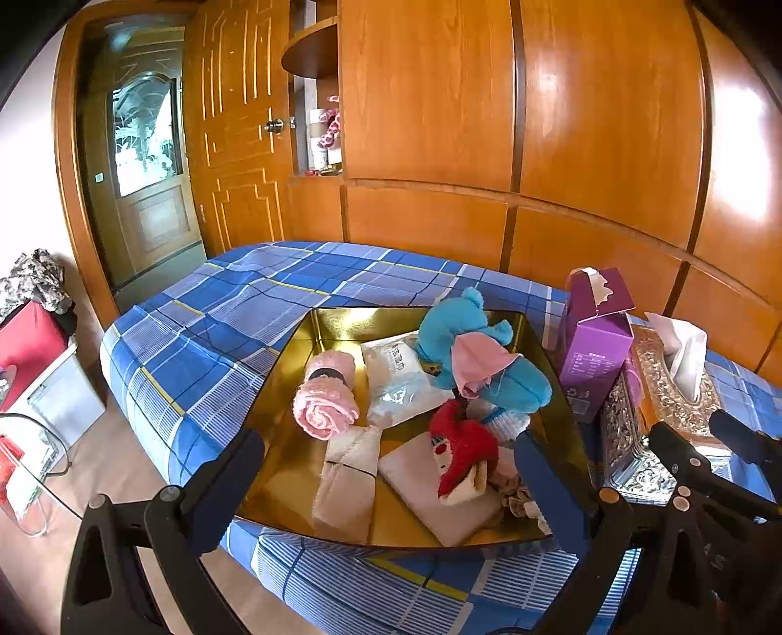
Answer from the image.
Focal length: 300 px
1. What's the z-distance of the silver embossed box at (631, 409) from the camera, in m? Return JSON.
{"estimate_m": 0.18}
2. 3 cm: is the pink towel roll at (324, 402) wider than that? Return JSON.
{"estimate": true}
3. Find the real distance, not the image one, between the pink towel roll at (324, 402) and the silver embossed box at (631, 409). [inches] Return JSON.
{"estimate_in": 10}
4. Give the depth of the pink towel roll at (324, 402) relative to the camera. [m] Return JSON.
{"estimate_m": 0.22}
